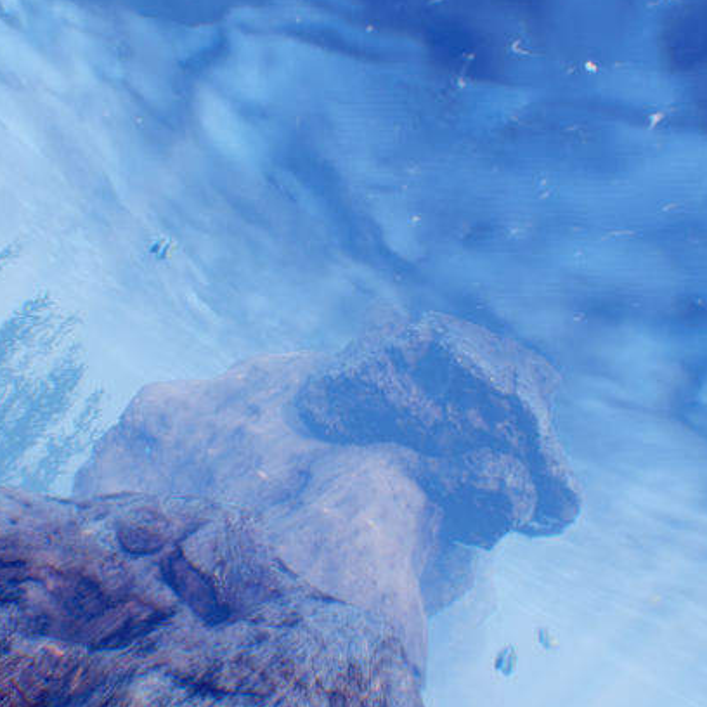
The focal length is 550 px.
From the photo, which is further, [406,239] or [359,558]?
[406,239]

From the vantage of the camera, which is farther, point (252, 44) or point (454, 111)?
point (252, 44)

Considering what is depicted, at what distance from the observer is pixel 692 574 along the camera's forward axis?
2337 centimetres

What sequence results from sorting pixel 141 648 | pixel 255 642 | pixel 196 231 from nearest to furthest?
pixel 141 648
pixel 255 642
pixel 196 231

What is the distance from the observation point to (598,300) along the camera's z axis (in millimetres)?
11679

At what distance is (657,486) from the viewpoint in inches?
707

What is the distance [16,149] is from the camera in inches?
897

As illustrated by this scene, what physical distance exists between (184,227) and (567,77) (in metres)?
15.7

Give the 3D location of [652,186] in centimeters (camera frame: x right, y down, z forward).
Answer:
(466, -264, 862)

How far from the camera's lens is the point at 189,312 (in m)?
30.6

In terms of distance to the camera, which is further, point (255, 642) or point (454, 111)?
point (454, 111)

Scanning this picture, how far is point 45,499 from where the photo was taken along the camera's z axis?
629 centimetres

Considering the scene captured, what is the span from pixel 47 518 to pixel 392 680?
3929 mm

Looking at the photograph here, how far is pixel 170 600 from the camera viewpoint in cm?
563

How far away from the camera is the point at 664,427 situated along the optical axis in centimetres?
1469

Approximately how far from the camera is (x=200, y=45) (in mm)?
11128

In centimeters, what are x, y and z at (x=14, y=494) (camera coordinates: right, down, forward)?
(-359, 147, 590)

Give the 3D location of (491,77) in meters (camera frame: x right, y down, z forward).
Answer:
(2.13, -4.31, 8.35)

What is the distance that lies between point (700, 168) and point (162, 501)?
8843mm

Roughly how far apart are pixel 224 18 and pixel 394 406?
920cm

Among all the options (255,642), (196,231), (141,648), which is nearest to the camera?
(141,648)

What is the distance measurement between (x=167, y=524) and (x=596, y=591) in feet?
116

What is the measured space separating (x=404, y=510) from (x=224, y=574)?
6290 mm
